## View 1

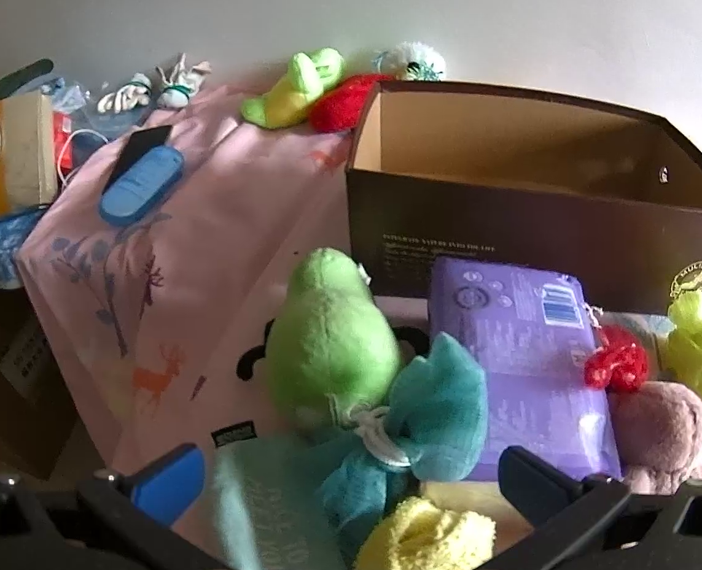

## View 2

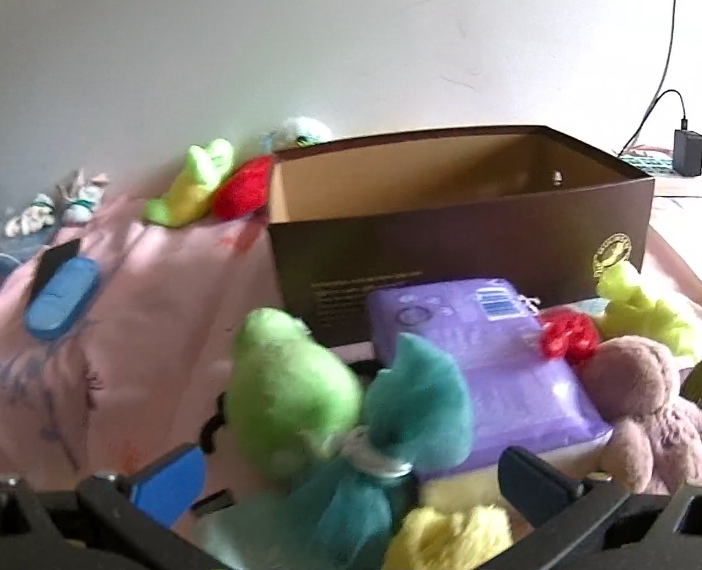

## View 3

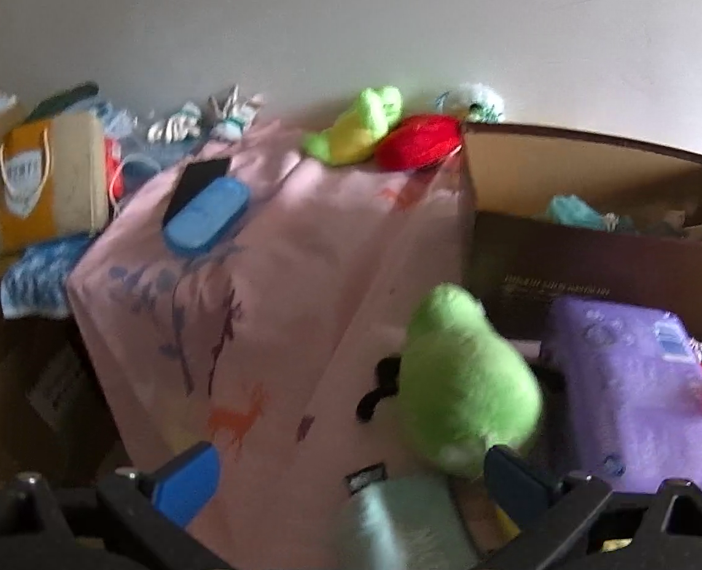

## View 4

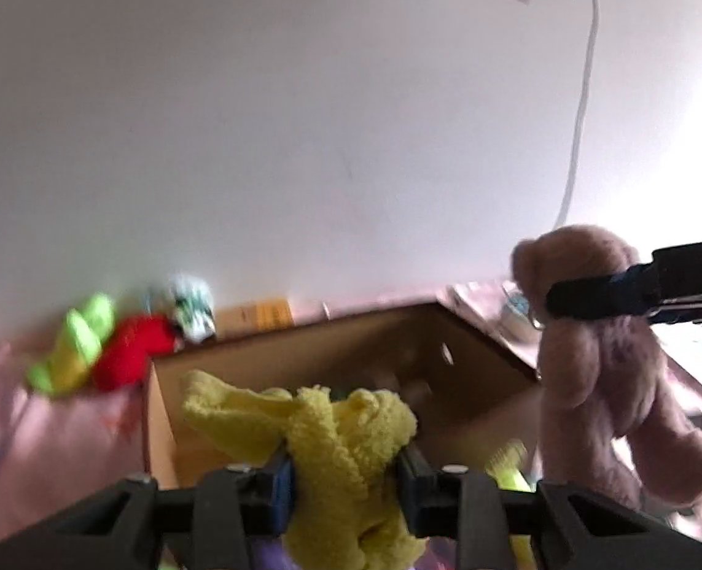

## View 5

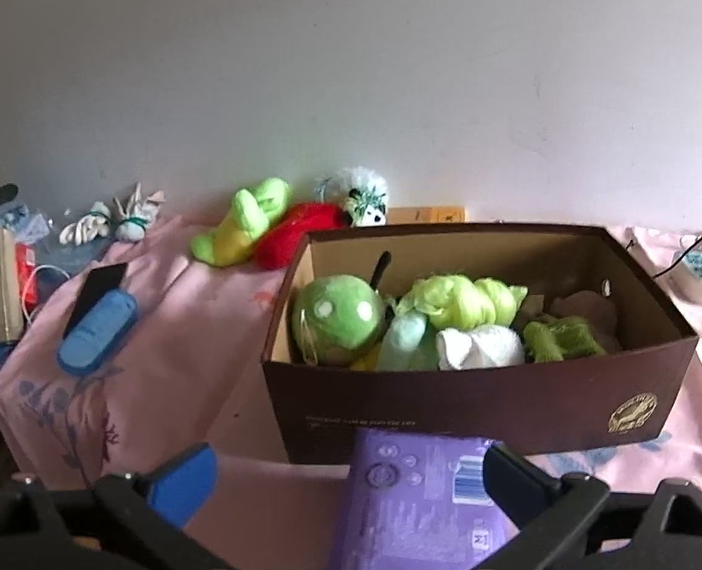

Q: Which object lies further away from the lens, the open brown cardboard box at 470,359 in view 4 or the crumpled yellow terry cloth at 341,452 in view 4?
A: open brown cardboard box
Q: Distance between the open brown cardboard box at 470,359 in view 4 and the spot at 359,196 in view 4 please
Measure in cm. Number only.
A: 37.2
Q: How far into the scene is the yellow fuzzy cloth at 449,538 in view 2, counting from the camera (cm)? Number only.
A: 16.0
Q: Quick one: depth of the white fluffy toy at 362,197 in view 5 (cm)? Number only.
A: 69.0
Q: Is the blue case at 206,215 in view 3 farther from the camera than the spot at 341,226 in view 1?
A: yes
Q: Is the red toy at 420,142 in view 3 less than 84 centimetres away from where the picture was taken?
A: yes
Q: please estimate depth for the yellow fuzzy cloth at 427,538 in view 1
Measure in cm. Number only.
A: 16.9
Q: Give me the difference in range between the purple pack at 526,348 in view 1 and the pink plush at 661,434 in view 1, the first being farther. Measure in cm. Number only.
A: 4.9
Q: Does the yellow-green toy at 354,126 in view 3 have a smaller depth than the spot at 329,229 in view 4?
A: yes
